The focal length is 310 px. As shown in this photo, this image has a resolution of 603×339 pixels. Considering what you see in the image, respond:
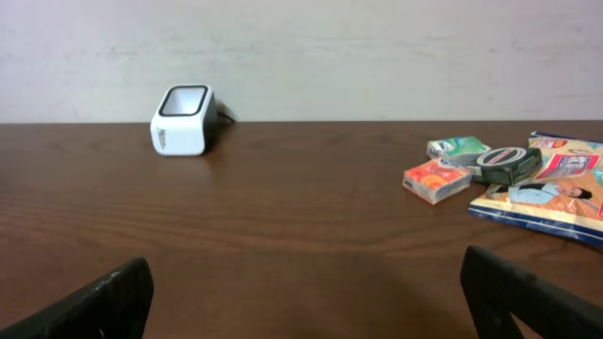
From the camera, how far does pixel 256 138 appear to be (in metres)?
0.560

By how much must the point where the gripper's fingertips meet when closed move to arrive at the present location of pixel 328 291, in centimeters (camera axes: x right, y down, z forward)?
(2.7, 7.9, 18.6)

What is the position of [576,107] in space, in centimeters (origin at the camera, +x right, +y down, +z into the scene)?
(52.0, -11.3, 56.8)

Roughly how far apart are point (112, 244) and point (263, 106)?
364 mm

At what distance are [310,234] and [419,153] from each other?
254mm

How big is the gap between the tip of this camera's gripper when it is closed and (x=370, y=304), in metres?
0.202

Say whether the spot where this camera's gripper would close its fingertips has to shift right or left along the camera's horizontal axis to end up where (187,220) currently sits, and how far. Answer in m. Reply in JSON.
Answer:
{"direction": "left", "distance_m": 0.137}

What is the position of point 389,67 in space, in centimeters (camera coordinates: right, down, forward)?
(16.4, -18.3, 55.2)

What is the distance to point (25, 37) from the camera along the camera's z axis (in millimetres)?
573

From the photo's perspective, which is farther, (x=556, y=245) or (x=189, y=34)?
(x=189, y=34)

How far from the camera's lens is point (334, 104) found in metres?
0.596

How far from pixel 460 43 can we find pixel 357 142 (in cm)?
24.6

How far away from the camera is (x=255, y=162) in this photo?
0.489 m

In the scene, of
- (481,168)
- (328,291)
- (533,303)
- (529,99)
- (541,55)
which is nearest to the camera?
(533,303)

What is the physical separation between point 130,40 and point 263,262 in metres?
0.495

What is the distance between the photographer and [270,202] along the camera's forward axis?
1.304ft

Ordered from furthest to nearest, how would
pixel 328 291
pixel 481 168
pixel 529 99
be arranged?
pixel 529 99 → pixel 481 168 → pixel 328 291

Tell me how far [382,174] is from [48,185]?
0.500m

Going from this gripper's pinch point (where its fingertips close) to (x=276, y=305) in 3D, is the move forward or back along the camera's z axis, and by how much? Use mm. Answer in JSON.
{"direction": "forward", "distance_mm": 176}

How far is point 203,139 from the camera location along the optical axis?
49.7 cm

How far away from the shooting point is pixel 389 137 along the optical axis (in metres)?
0.540

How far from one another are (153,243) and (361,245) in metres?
0.232

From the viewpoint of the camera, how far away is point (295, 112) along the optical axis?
61.0 cm

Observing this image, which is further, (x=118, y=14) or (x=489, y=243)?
(x=118, y=14)

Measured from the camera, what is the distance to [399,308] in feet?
0.861

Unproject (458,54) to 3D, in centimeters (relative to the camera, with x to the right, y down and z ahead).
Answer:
(28.0, -20.0, 53.2)
